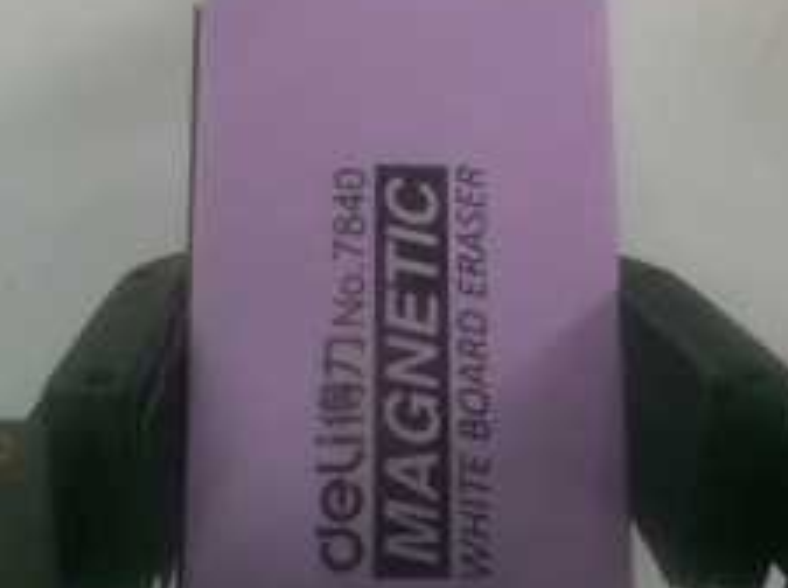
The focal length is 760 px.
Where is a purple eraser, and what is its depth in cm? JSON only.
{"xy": [401, 278], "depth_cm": 8.5}
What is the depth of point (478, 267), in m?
0.09
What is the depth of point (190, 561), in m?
0.08
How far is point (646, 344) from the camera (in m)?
0.08
